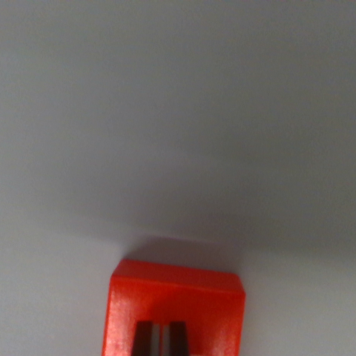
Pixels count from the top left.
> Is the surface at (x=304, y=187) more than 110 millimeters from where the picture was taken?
Yes.
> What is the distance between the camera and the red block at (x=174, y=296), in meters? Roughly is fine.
0.15 meters.
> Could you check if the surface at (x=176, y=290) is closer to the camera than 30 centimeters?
Yes.
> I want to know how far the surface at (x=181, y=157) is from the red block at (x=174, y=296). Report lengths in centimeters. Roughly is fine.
5 centimeters.
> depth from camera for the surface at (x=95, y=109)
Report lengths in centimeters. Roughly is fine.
16 centimeters.
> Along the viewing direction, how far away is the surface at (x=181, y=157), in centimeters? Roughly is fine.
16 centimeters.
